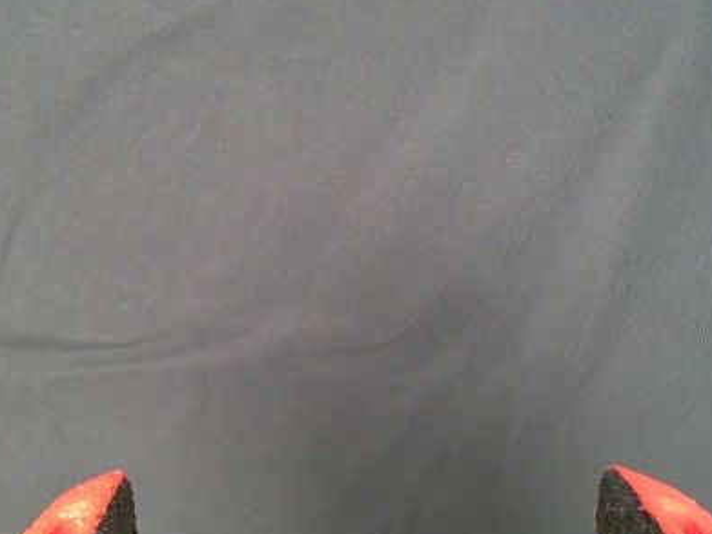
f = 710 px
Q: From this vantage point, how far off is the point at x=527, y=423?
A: Maybe 238 mm.
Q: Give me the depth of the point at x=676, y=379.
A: About 240 mm.
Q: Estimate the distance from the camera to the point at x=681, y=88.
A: Its depth is about 223 mm.
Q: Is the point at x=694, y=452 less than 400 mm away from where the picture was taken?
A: yes
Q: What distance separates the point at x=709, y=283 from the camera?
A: The camera is 234 mm from the point at x=709, y=283.
